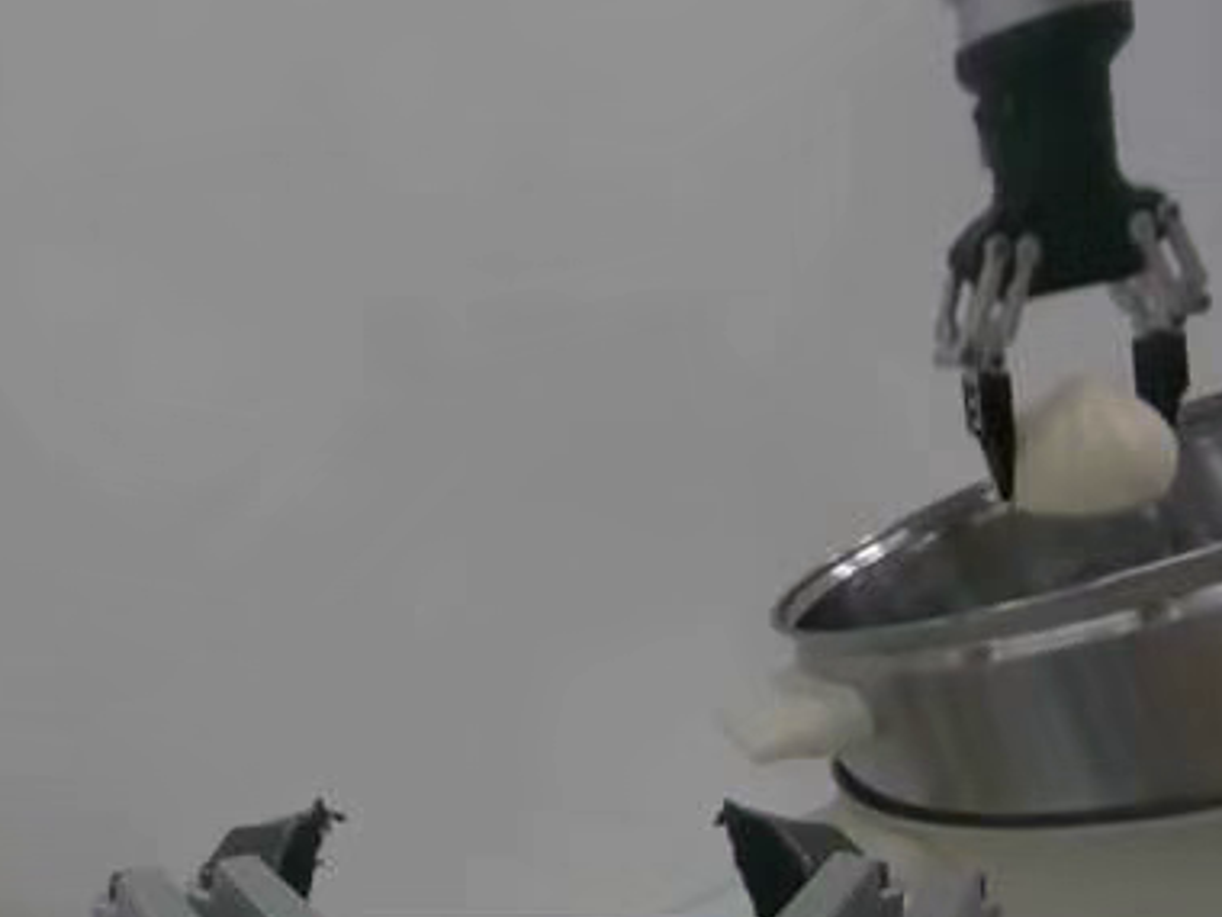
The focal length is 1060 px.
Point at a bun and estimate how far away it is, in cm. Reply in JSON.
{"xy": [1085, 455], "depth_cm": 44.0}
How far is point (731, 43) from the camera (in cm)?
68.2
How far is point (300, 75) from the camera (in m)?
0.64
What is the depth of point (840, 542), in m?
0.73
